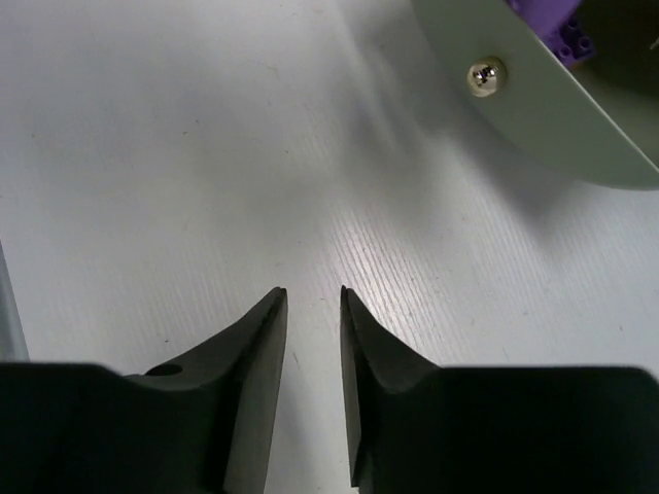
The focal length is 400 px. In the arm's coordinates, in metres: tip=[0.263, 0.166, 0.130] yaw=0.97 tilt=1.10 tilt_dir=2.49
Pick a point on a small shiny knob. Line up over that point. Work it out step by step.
Small shiny knob: at (486, 77)
Where the gripper would land: (304, 314)
Offset right in the image: about 0.100 m
Offset up in the image: about 0.130 m
Image right, in the arm's axes = (cos(yaw), sin(yaw)) = (cos(0.97), sin(0.97)) = (0.565, 0.825)
Image up, in the arm's axes = (-sin(yaw), cos(yaw)) = (-0.825, 0.565)
Move = offset right * image right + offset up * image up = 0.100 * (0.565, 0.825) + 0.130 * (-0.825, 0.565) = (-0.051, 0.156) m
Target = tip + move = (0.263, 0.166) + (-0.051, 0.156) = (0.212, 0.322) m
Length of the move = sqrt((-0.051)^2 + 0.156^2) = 0.164 m
Already lined up (within 0.02 m)? 0.164 >= 0.02, so no
